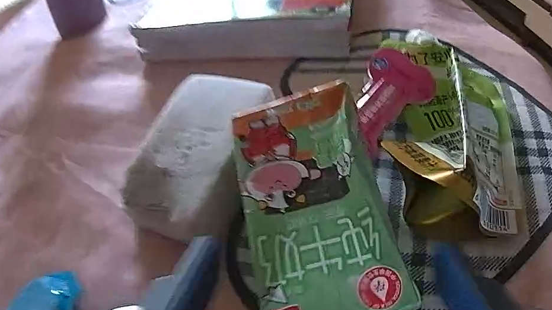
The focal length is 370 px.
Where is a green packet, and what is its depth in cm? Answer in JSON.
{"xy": [328, 265], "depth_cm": 10.4}
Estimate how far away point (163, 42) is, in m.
0.234
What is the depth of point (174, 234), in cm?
13.7
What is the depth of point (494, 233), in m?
0.130
